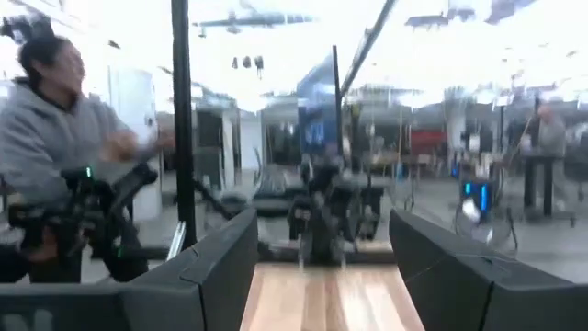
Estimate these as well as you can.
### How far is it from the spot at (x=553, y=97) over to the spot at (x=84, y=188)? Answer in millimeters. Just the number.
5069

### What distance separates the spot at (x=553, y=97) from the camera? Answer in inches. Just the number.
151

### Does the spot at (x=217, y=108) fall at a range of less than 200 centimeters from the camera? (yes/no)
no

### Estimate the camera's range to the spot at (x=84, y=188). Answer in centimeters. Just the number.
78

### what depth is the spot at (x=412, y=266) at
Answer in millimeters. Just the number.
88

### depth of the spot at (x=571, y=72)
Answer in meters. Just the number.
3.76

